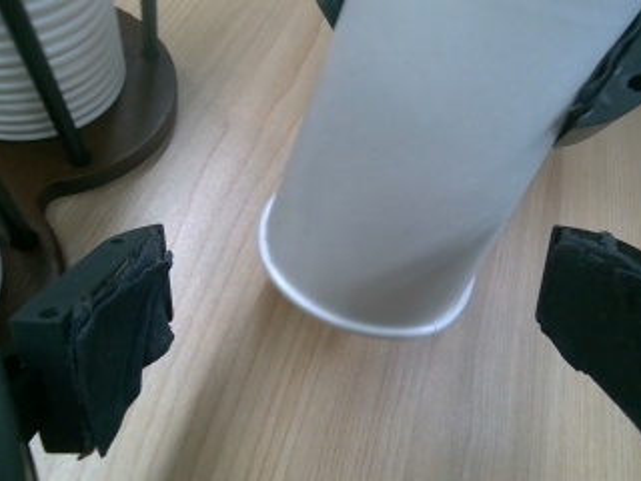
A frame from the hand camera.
additional distance the surface at (41, 193) beyond the surface at (393, 237)	4 cm
larger camera distance the surface at (219, 137) or the paper cup at (407, 169)	the surface at (219, 137)
estimated depth of the surface at (67, 295)	6 cm
the surface at (503, 337) observed depth	19 cm
estimated depth of the surface at (287, 51)	24 cm
the surface at (617, 283) distance from viewpoint	7 cm
